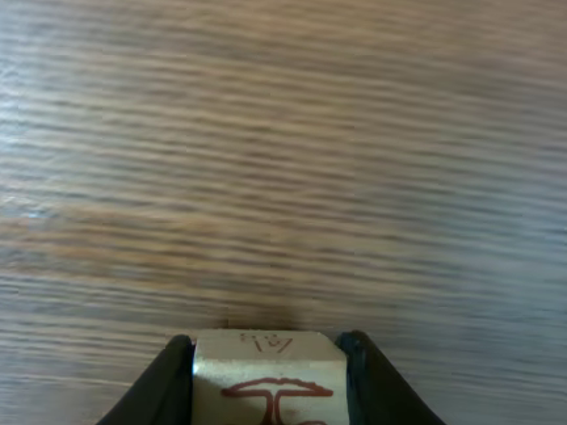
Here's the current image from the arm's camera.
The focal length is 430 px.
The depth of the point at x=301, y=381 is 8 centimeters.
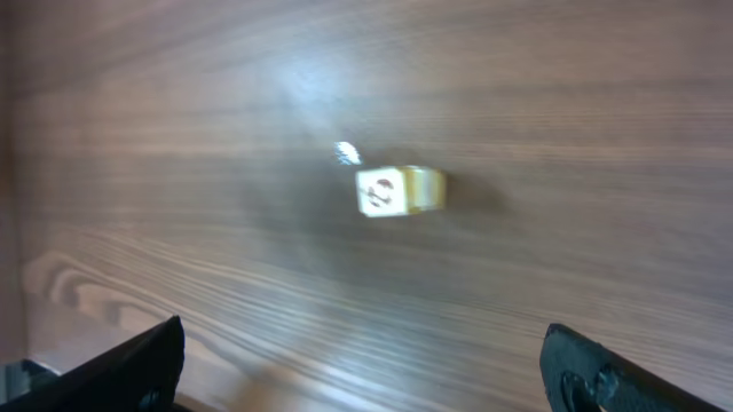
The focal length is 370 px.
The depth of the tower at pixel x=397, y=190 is 24 centimeters.
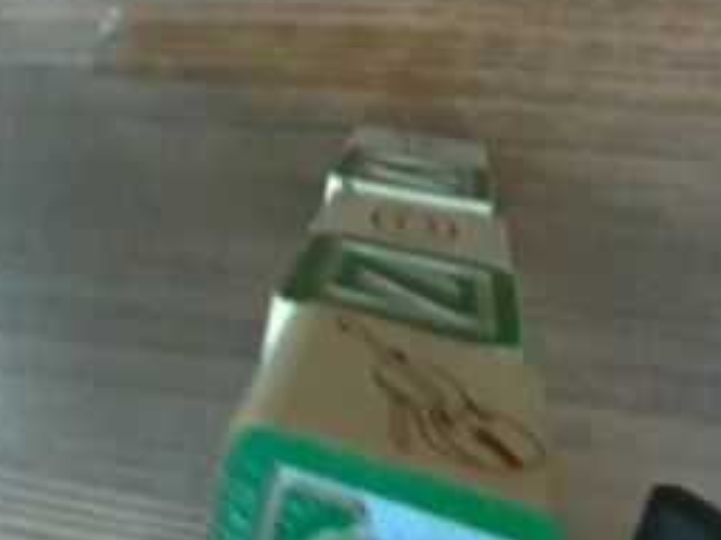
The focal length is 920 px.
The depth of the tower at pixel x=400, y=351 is 10 centimeters.
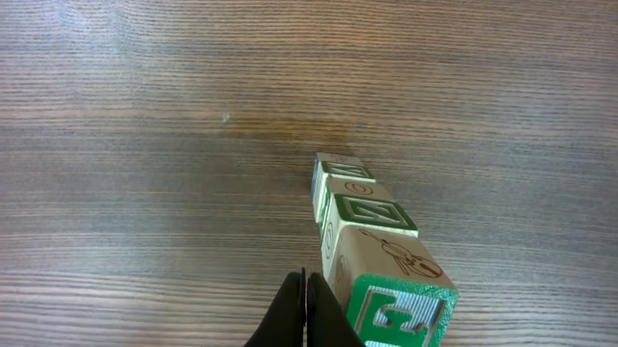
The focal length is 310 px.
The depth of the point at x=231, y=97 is 22 centimeters.
